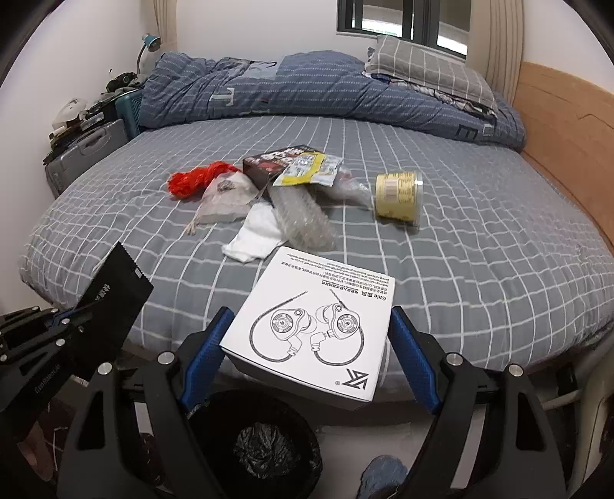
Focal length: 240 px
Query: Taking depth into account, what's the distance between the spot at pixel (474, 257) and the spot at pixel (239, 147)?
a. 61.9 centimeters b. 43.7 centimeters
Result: a. 61.9 centimeters
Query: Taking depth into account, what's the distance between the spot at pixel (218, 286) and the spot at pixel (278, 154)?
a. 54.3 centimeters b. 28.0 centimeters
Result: b. 28.0 centimeters
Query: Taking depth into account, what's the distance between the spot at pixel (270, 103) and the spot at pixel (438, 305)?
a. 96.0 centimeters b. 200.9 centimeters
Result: a. 96.0 centimeters
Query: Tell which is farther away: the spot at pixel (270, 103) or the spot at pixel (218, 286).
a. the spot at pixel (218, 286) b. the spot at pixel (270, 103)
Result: b. the spot at pixel (270, 103)
